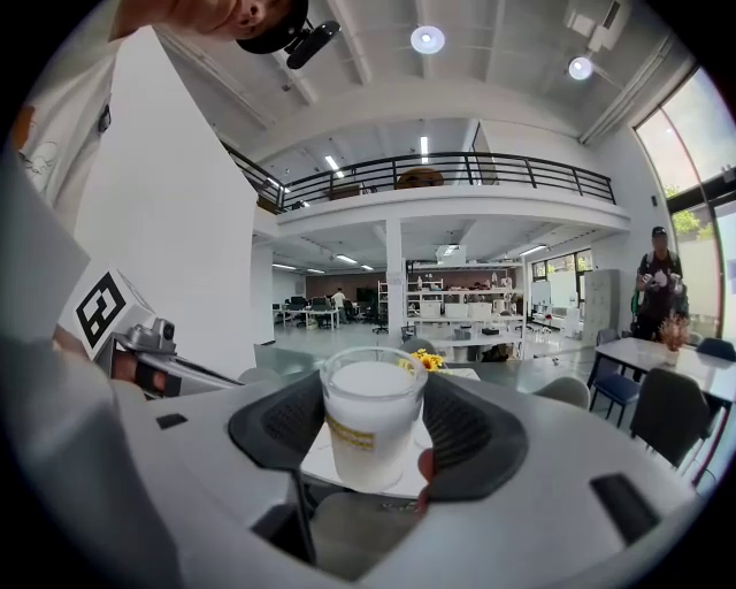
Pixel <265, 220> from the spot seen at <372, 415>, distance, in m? About 3.86 m, straight-line.
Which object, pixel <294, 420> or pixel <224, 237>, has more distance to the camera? That would be pixel <224, 237>.
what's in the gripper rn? A clear glass cup with white contents
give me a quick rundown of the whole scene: A wide fisheye view shows a gripper with dark jaws around a clear cup in front, with yellow flowers just behind it. Beyond are shelves, desks and chairs under a railed upper level, and a person in a dark cap stands by the tall windows on the right. A black-and-white square marker is on the left, and part of someone's face shows at the top edge.
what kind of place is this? It's a bright, open office or workshop space with a high ceiling and a railed mezzanine.
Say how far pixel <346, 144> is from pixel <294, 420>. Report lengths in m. 5.50 m or so.
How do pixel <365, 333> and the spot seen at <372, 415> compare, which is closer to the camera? It's the spot seen at <372, 415>.
